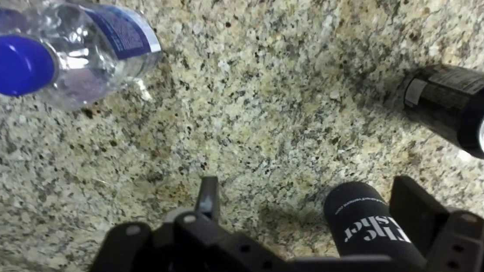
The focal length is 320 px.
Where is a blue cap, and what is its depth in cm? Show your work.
Location: (16, 68)
Edges: (15, 35), (15, 95)
Size in pixels = 95 - 35 = 60 px
True size ≈ 3.0 cm
Distance from the camera = focal length × true size / size in pixels = 320 × 3.0 / 60 = 16.0 cm
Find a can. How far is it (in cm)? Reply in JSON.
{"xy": [464, 101], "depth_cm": 24.6}
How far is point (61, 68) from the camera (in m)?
0.192
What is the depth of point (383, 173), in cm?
37.9
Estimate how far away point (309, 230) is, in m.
0.412
